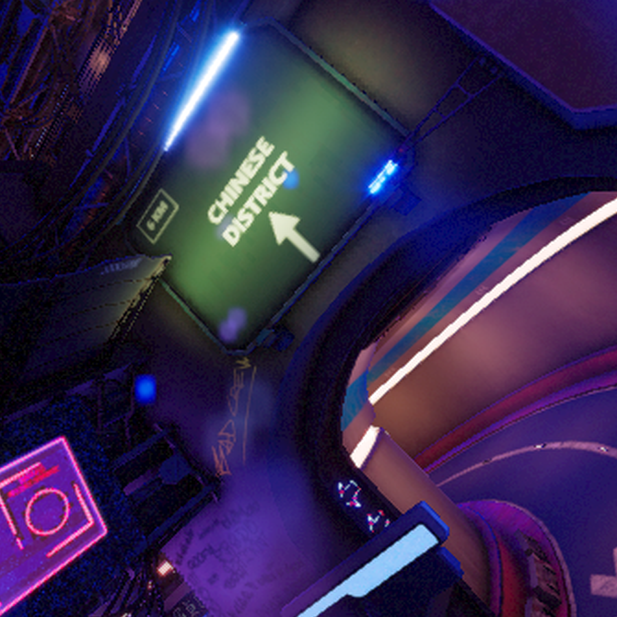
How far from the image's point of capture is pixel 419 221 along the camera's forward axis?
14.7m

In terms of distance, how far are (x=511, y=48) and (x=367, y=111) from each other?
559 centimetres

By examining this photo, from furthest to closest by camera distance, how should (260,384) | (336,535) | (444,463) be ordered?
(444,463)
(336,535)
(260,384)

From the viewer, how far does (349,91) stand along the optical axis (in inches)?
551

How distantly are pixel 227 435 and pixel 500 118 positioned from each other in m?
11.5

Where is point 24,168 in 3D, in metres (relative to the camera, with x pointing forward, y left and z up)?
(24.87, 12.88, 6.35)

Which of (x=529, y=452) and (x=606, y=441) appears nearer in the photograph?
(x=606, y=441)

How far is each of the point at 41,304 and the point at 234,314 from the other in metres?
5.75

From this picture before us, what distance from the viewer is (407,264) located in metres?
17.6

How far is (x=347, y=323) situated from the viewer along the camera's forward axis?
18.7 meters

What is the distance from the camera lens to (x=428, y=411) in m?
58.7

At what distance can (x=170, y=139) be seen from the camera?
50.9 feet

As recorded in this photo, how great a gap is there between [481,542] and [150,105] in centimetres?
2352

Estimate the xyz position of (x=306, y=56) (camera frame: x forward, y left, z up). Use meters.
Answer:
(14.19, 0.09, 6.21)

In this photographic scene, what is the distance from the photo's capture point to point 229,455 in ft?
59.9

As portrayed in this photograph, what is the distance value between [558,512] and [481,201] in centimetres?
1904

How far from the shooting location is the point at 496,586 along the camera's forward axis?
958 inches

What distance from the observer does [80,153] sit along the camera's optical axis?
2188 cm

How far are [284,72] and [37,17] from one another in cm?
2955

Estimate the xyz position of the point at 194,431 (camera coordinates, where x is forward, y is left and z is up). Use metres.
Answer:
(18.60, 3.69, -3.86)

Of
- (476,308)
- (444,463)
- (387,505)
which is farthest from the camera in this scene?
(444,463)

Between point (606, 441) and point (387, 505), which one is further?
point (606, 441)

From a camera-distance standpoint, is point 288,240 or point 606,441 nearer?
point 288,240
